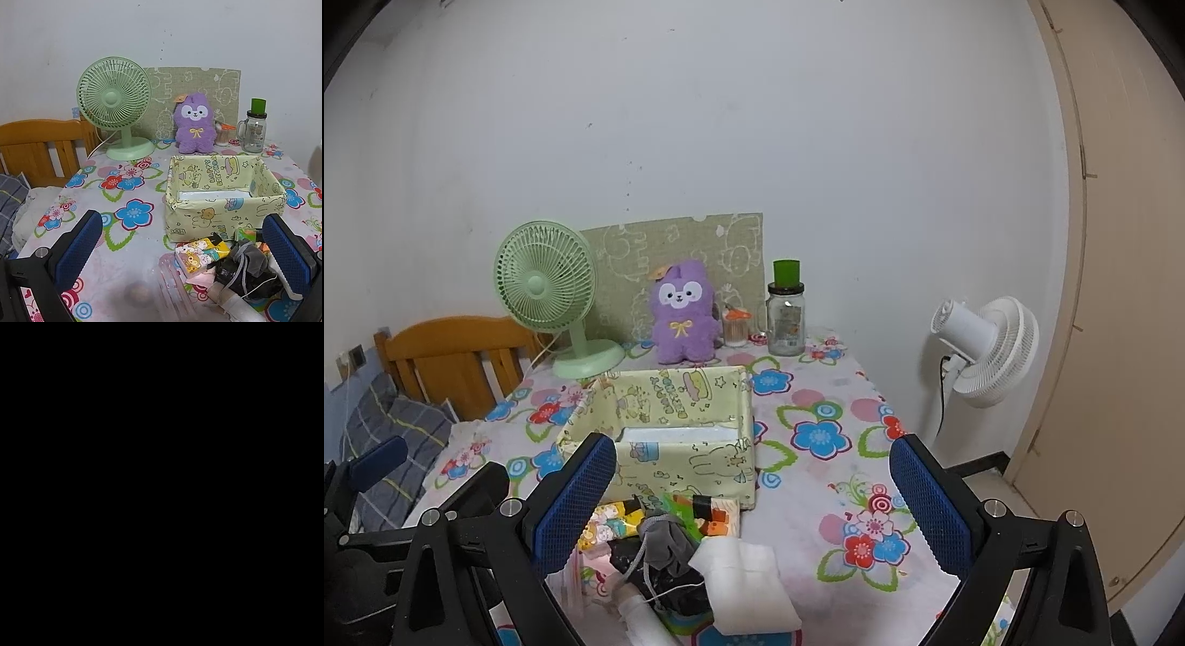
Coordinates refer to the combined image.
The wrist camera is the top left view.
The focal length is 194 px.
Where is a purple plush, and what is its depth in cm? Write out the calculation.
Position in the image: (195, 122)
Edges: (175, 125), (214, 121)
Size in the image = √((214 - 175)² + (125 - 121)²) = 39 px
Actual size ≈ 13.6 cm
Distance from the camera = focal length × actual size / size in the image = 194 × 13.6 / 39 = 67.7 cm
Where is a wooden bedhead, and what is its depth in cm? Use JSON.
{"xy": [32, 147], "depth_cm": 72.4}
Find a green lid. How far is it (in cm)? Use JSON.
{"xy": [258, 106], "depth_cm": 59.0}
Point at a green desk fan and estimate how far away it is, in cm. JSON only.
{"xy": [117, 107], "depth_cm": 48.6}
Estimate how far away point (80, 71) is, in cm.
63.1
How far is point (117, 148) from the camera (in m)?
0.637
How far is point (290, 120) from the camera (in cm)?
74.6
